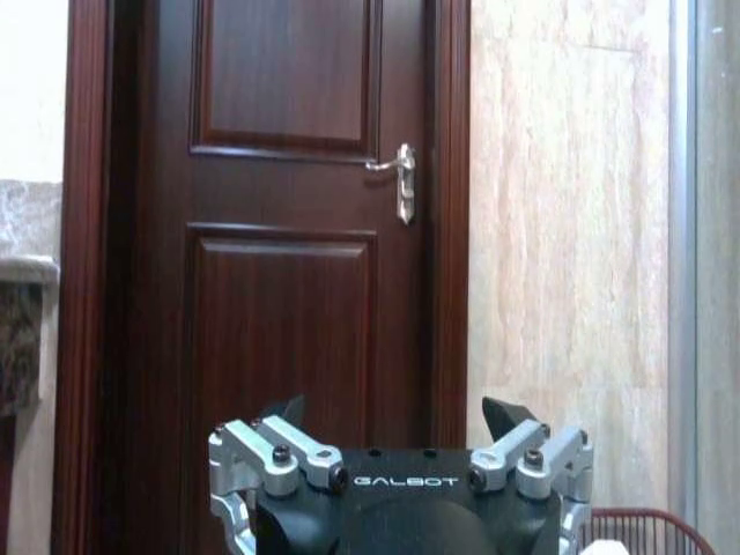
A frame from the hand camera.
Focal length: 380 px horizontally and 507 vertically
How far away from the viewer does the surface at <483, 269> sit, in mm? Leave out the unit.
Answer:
843
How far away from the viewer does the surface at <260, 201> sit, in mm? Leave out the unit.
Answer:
887
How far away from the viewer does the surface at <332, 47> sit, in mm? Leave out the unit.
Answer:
923
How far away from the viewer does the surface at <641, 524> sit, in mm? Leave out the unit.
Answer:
831
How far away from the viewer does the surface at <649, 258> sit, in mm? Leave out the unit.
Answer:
893
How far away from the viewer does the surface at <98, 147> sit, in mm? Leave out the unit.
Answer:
737
